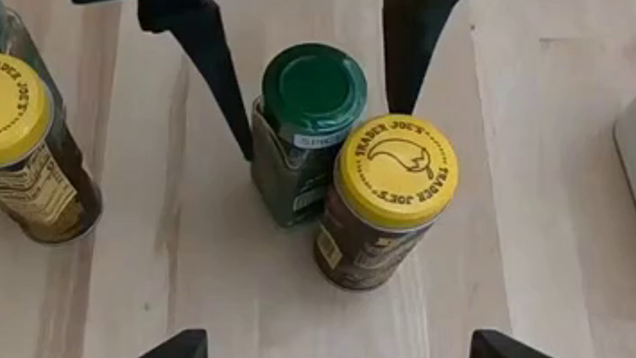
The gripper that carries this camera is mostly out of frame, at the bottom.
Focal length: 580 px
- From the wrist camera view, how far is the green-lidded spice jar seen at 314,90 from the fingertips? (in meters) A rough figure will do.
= 0.16
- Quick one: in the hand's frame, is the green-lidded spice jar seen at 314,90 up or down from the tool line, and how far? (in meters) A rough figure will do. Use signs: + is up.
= 0.03
